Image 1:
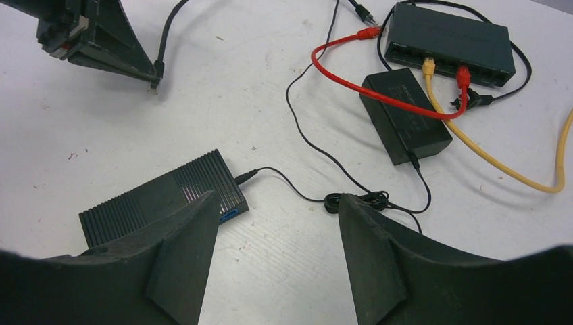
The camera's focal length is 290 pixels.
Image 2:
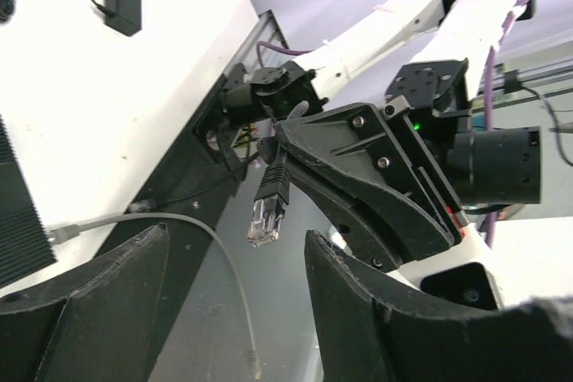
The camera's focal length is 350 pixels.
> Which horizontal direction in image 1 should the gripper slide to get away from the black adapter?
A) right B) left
B)
